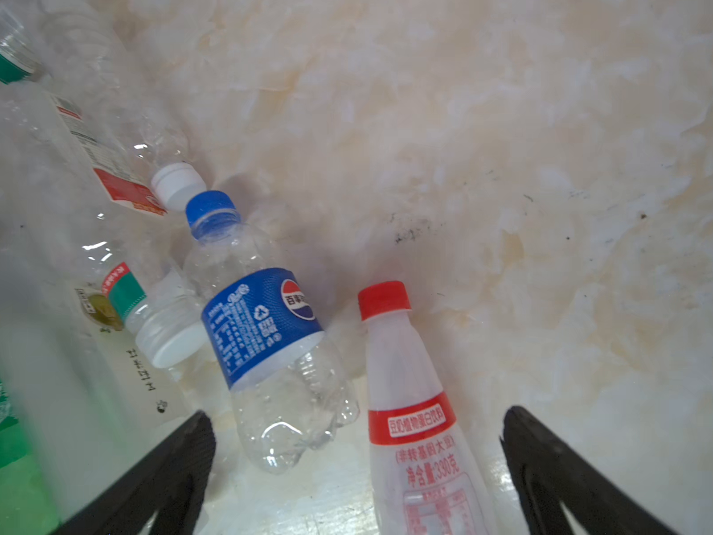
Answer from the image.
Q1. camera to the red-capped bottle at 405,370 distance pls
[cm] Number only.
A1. 16.0

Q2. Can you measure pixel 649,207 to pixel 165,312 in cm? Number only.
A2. 29.8

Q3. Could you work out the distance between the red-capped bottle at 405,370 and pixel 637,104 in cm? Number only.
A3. 22.1

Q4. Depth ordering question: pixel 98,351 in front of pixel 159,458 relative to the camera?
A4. No.

